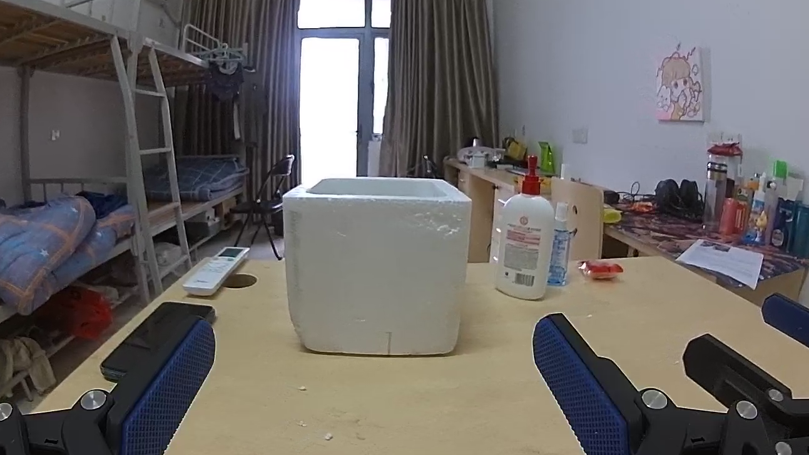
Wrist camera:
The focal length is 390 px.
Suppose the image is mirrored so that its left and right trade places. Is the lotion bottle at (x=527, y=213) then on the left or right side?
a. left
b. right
a

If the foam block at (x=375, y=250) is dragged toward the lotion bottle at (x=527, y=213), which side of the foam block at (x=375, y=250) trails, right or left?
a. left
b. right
a

